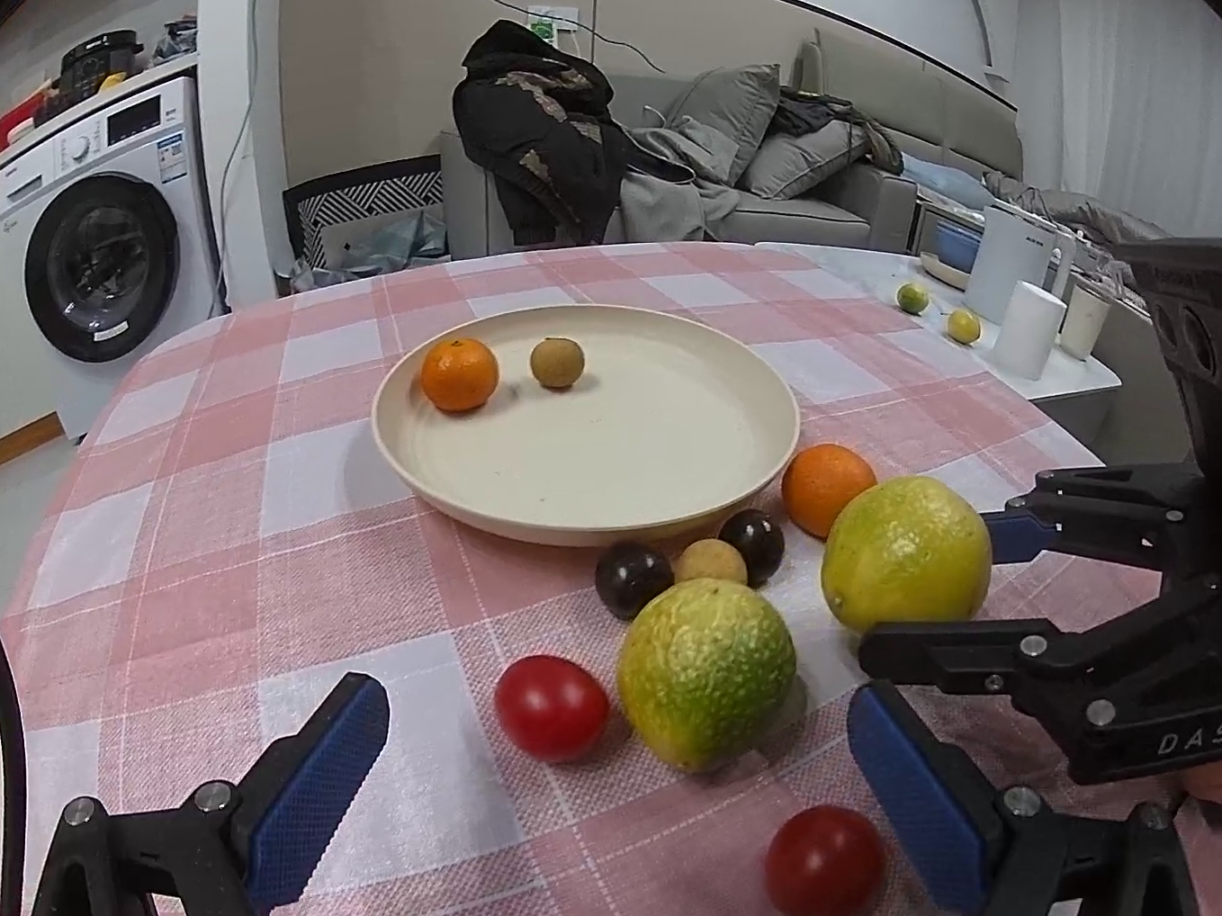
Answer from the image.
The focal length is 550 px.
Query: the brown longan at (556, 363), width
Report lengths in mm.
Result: A grasp on the brown longan at (556, 363) requires a jaw opening of about 29 millimetres.
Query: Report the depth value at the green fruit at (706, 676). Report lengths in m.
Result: The camera is separated from the green fruit at (706, 676) by 0.127 metres.
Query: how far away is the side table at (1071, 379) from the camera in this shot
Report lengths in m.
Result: In this image, the depth of the side table at (1071, 379) is roughly 0.634 metres.
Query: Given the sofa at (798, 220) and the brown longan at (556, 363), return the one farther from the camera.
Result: In terms of distance to the camera, between the sofa at (798, 220) and the brown longan at (556, 363) the larger belongs to the sofa.
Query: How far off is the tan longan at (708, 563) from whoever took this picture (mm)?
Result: The tan longan at (708, 563) has a depth from the camera of 178 millimetres.
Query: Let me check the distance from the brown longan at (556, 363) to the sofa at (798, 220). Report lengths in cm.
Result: The real-world distance between the brown longan at (556, 363) and the sofa at (798, 220) is approximately 133.8 centimetres.
